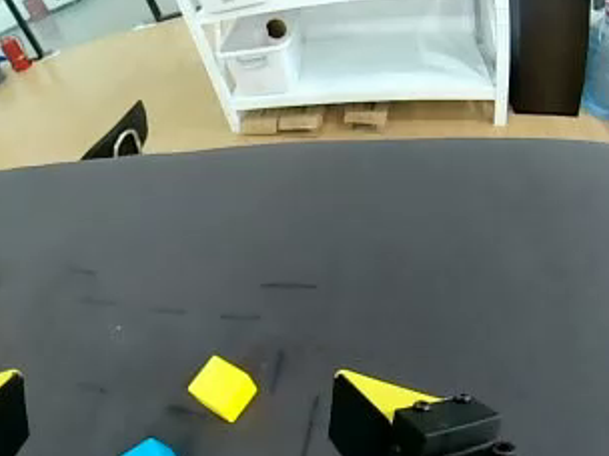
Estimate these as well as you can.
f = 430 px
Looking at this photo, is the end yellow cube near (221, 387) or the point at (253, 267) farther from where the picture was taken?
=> point at (253, 267)
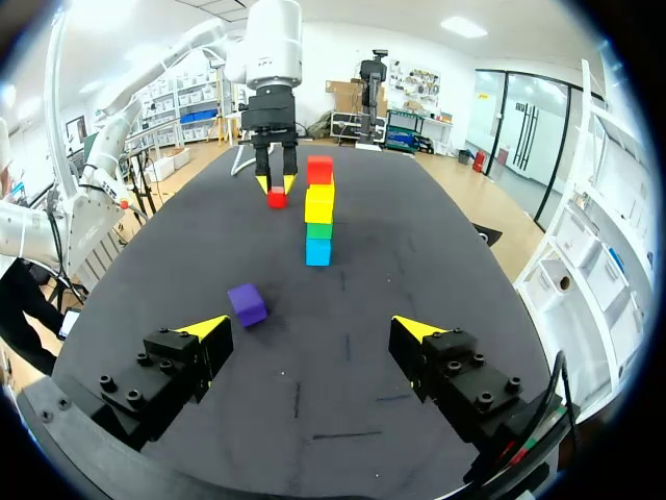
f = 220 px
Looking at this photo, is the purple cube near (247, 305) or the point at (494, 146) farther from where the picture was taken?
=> point at (494, 146)
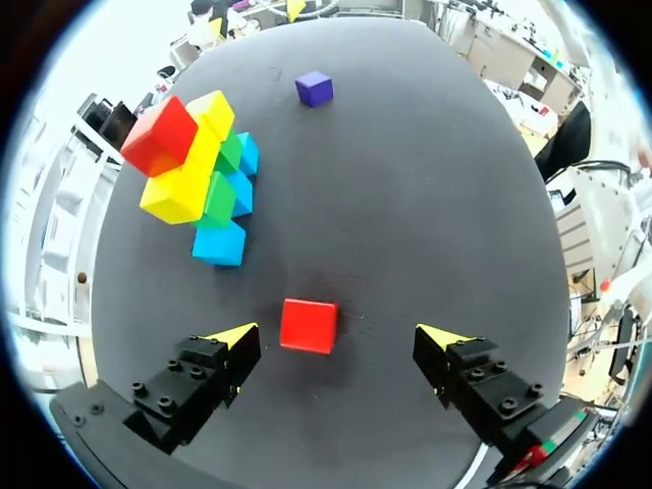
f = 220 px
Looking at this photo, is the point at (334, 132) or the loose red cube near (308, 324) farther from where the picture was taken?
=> point at (334, 132)
